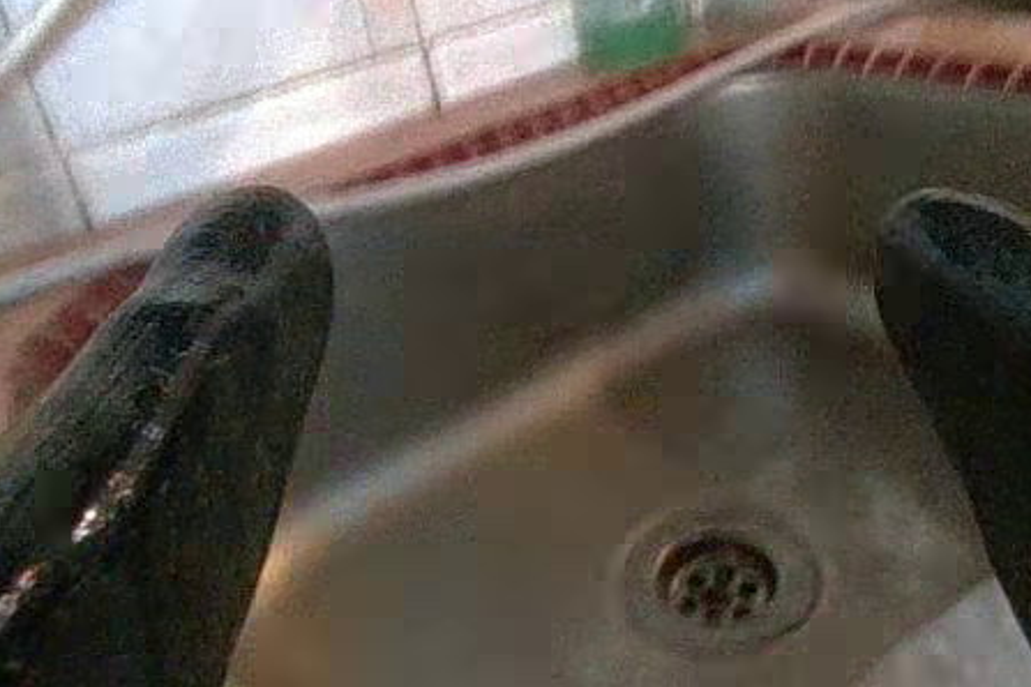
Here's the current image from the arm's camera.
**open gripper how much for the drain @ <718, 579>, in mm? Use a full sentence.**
The estimated width of the drain @ <718, 579> is 79 millimeters.

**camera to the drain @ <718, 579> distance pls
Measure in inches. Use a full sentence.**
Seen from the camera, the drain @ <718, 579> lies at a depth of 15.2 inches.

